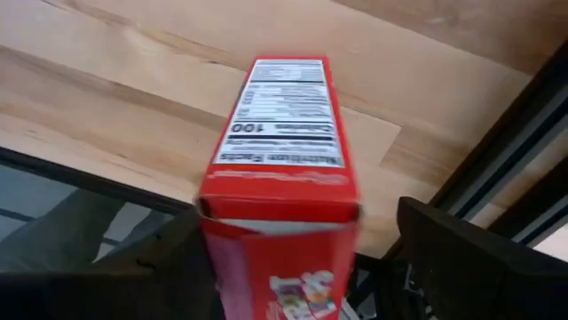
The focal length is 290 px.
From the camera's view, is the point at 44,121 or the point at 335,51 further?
the point at 44,121

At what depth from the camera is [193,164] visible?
229 millimetres

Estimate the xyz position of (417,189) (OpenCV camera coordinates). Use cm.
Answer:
(9.8, 2.2, 21.9)

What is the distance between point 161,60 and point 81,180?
0.483 ft

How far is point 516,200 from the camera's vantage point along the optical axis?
21.6 cm

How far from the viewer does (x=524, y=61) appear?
15.8 cm

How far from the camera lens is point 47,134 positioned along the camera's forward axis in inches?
8.97

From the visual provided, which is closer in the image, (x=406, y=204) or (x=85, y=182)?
(x=406, y=204)

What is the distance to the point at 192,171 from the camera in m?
0.233

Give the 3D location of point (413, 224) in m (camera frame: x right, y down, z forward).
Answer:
(0.042, 0.021, 0.096)

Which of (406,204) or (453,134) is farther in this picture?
(453,134)

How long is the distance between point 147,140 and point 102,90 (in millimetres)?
45

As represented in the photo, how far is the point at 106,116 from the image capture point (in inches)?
8.30

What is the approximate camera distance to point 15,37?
183 mm

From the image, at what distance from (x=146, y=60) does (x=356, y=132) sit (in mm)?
144

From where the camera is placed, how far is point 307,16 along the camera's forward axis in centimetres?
15.7

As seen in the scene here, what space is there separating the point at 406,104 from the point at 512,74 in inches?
2.29

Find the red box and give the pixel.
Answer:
(283,169)
